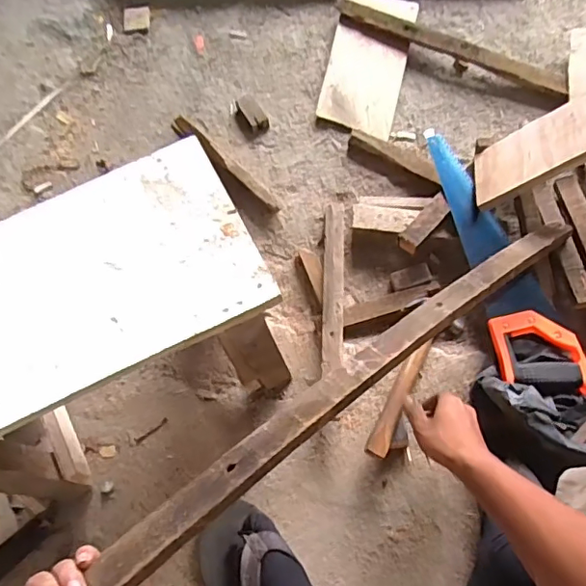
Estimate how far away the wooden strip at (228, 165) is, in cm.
86.5
